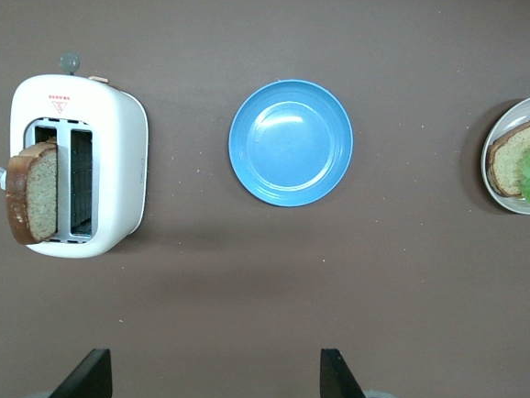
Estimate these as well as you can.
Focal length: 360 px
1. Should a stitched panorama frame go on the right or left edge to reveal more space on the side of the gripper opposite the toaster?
right
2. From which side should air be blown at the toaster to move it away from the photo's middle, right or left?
right
